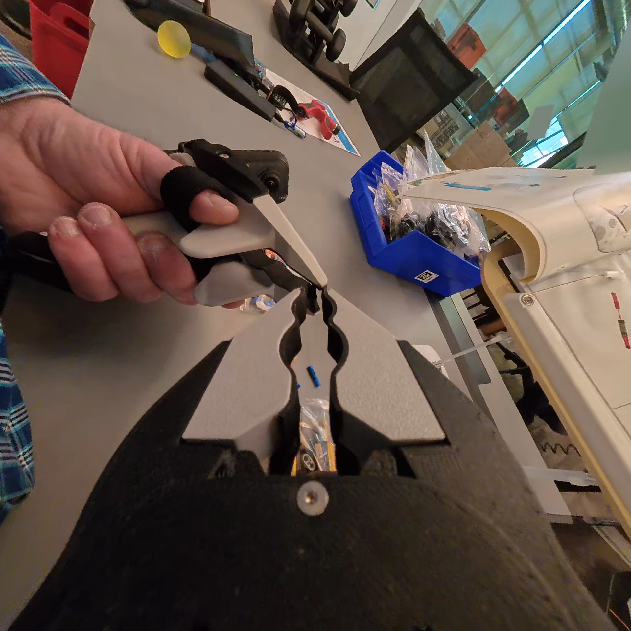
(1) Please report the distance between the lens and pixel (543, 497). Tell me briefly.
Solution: Depth: 0.456 m.
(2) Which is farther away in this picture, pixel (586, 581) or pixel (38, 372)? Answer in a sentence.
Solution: Pixel (586, 581), it's more distant.
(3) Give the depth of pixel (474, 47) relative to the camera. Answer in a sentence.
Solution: The camera is 4.011 m from pixel (474, 47).
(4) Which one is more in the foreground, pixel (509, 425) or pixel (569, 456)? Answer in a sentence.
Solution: Pretty sure it's pixel (509, 425).
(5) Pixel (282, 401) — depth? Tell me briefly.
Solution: Depth: 0.072 m.
